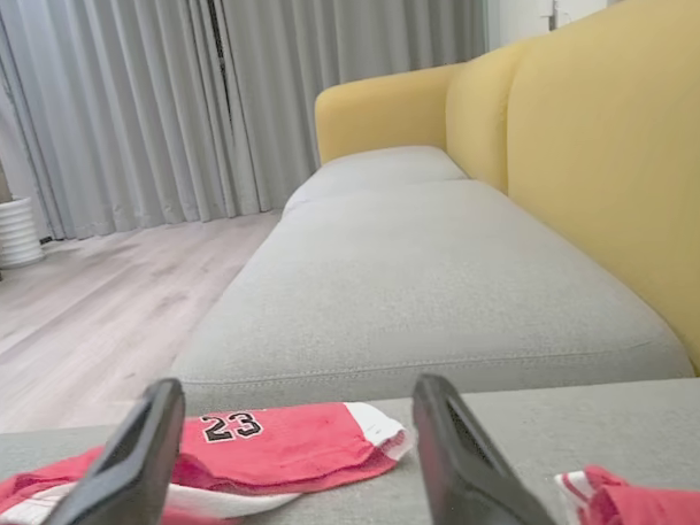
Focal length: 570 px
[request] Is it the case that point (217, 172) is closer to the camera than point (501, 246)?
(1) No
(2) Yes
[reply] 1
[request] depth of point (462, 160)
(1) 1.45 meters
(2) 4.68 meters
(3) 3.17 meters
(4) 2.15 meters
[reply] 4
[request] checking depth order, point (38, 326) or point (474, 251) nearer the camera?
(1) point (38, 326)
(2) point (474, 251)
[reply] 2
[request] does the camera sit more than 0.7 meters from point (589, 1)
(1) No
(2) Yes
[reply] 2
[request] Distance of point (625, 283) from the lens?
(1) 0.77 meters
(2) 1.24 meters
[reply] 1
